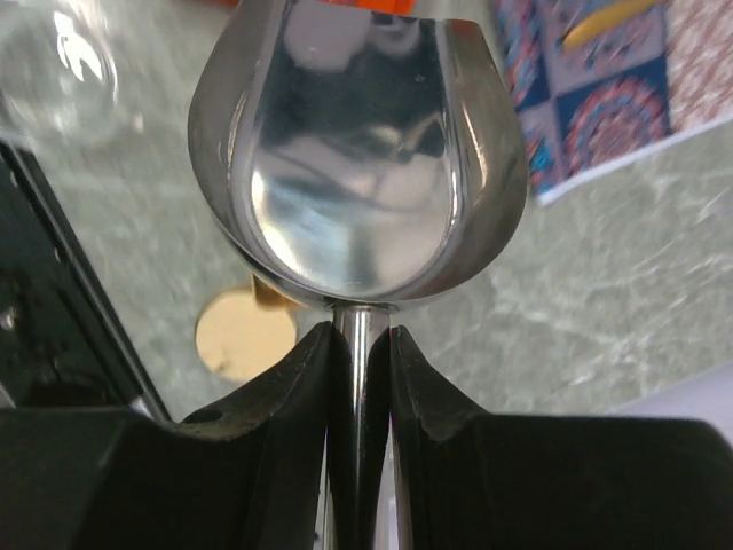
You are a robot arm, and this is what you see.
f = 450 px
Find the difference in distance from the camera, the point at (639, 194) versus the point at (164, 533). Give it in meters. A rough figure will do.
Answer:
Roughly 0.40 meters.
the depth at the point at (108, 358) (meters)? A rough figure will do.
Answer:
Roughly 0.37 meters.
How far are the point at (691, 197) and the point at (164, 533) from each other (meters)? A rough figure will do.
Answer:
Roughly 0.55 meters.
